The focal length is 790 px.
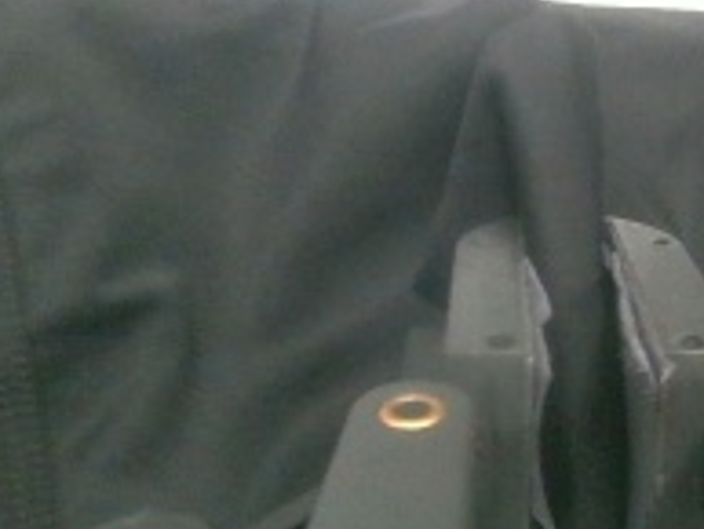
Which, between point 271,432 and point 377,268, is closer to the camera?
point 271,432

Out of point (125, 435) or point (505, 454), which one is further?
point (125, 435)

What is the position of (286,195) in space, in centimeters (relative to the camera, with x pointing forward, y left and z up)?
(17.0, 1.3, 1.5)

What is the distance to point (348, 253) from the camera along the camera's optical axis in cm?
16.8

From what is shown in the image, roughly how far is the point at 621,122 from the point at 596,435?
15.3 cm

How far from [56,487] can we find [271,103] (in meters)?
0.088

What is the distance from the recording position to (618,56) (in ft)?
0.734

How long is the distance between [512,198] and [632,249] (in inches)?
0.90

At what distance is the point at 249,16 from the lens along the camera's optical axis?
0.183 metres

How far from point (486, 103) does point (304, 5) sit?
0.276 ft

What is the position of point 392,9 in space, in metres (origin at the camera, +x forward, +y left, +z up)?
(0.195, -0.010, 0.063)

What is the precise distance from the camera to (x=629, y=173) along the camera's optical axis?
210mm

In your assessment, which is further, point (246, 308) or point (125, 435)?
point (246, 308)

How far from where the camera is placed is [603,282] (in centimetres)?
9.2

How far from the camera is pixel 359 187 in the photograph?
17.2 centimetres

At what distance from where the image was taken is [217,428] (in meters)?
0.142

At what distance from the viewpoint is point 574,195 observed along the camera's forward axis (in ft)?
0.315

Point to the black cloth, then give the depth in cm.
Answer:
(165, 209), 16.7 cm
